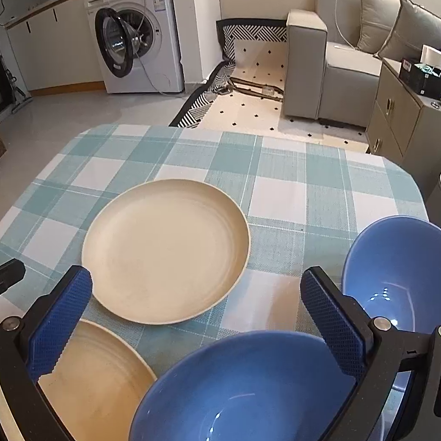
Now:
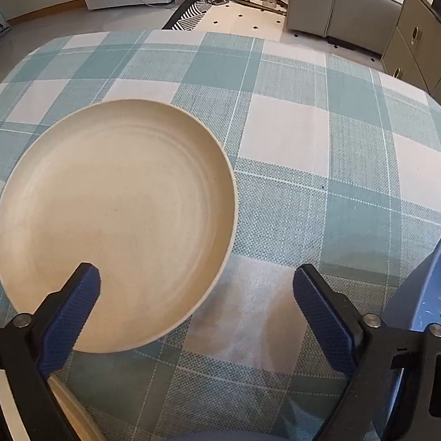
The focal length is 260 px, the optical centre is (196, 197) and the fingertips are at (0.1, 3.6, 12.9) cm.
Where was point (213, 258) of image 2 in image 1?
[236, 271]
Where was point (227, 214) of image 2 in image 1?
[244, 247]
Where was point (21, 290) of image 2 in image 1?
[104, 294]
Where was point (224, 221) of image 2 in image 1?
[242, 251]
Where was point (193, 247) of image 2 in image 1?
[223, 266]
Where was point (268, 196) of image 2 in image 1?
[268, 236]
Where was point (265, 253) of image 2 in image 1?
[267, 268]
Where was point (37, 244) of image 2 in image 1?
[114, 266]
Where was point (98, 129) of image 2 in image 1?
[156, 197]
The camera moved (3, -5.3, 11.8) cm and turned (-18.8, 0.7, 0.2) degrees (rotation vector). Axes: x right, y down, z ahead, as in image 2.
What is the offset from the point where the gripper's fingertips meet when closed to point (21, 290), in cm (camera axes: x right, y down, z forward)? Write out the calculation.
In image 1: (104, 294)
Lens distortion: too large to triangulate
Estimated depth ≈ 15.4 cm
Right of the camera ≈ -13.2 cm
Down from the camera ≈ 7.1 cm
From the fingertips = (right, down, depth) - fingertips = (-13.2, 7.1, 15.4) - (0.1, 3.6, 12.9) = (-13.3, 3.5, 2.5) cm
Would the fingertips close on that exact spot? no
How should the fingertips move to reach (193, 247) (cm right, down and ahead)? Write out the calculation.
In image 1: (223, 266)
Lens distortion: small
Corrected for the turn = (223, 266) rotated by (18.8, -0.7, -0.2) degrees = (219, 179)
Parallax in y = 179 - 247 = -68 px
Pixels from centre = 179 - 197 = -18 px
Depth = (focal length * move down - pixels from centre * move ahead) / parallax = (260 * (-5.3) - (-18) * 11.8) / (-68) = (-1378 - (-212.4)) / (-68) = -1165.6 / (-68) = 17.1 cm
Right of the camera = (x - centre x) * depth / focal length = (193 - 196) * 17.1 / 260 = -0.2 cm
Down from the camera = (y - centre y) * depth / focal length = (247 - 197) * 17.1 / 260 = 3.3 cm
From the fingertips = (right, down, depth) - fingertips = (-0.2, 3.3, 17.1) - (0.1, 3.6, 12.9) = (-0.3, -0.3, 4.2) cm
Would the fingertips close on that exact spot? no
